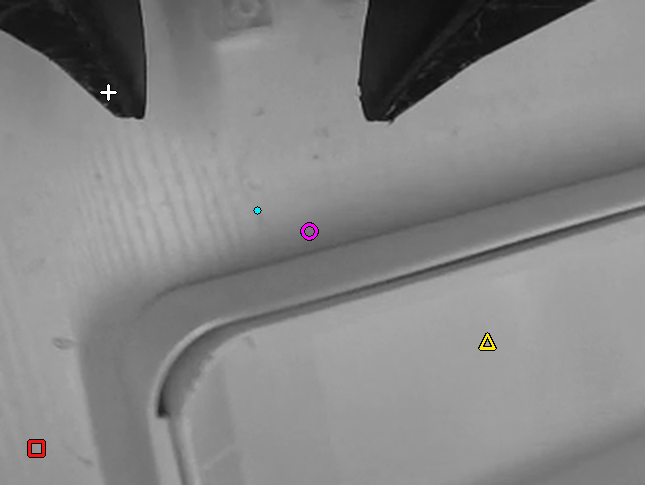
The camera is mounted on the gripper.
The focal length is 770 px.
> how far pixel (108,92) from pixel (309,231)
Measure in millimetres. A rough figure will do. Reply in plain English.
About 105mm, straight-line.
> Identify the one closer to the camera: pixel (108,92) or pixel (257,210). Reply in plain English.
Pixel (108,92), I think.
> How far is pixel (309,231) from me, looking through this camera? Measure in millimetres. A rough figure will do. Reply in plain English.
Pixel (309,231) sits about 218mm away.
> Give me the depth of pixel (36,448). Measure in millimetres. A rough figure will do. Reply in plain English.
Estimated at 192mm.
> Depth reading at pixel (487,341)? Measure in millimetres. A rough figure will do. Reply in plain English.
237mm from the camera.
